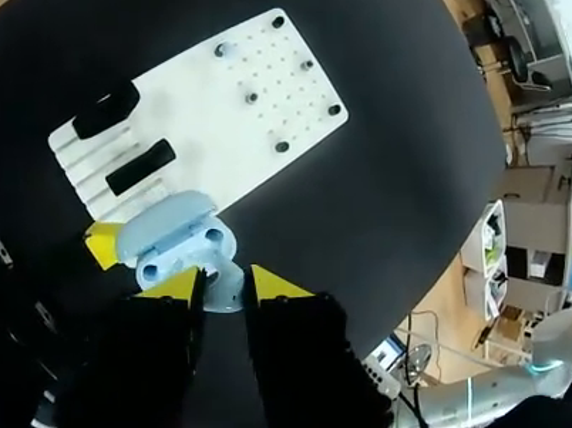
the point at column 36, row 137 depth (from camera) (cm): 21.3
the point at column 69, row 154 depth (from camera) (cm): 22.4
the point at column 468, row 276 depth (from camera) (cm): 161.7
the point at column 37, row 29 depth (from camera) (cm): 18.9
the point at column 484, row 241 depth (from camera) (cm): 142.8
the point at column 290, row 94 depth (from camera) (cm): 30.9
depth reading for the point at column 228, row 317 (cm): 32.1
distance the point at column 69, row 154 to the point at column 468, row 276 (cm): 200.4
